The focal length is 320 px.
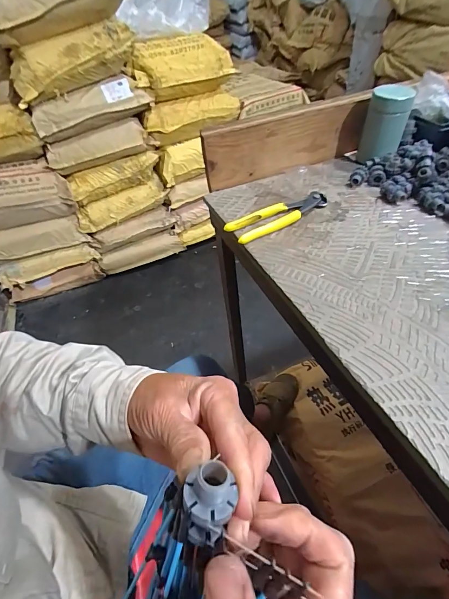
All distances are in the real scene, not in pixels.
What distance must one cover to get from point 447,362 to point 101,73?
1.293 meters

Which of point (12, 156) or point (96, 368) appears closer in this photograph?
point (96, 368)

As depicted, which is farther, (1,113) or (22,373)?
(1,113)

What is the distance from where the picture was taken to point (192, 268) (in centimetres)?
154.2

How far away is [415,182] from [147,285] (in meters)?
1.232

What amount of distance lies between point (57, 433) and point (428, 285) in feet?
1.312

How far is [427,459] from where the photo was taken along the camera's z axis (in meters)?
0.234

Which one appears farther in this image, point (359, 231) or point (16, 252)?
point (16, 252)

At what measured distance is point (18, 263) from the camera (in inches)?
52.38

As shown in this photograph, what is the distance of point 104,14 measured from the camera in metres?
1.053

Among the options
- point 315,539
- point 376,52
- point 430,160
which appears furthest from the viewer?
point 376,52

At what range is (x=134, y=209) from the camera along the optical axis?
1.446 meters

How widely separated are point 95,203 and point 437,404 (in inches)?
55.85

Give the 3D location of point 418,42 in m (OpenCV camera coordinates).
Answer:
(1.032, -1.366, 1.683)

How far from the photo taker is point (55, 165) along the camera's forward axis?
1224 mm

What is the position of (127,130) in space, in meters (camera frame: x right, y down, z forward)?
(-0.385, -0.669, 1.251)

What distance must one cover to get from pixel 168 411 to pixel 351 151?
1.949 ft

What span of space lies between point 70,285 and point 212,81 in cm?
108.5

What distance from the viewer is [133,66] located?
3.884ft

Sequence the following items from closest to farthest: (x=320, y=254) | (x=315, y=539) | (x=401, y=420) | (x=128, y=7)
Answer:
(x=315, y=539), (x=401, y=420), (x=320, y=254), (x=128, y=7)

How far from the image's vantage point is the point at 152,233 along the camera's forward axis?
1.532 meters

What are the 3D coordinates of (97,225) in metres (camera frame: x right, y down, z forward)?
(-0.563, -0.328, 1.405)

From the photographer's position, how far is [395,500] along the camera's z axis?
679mm
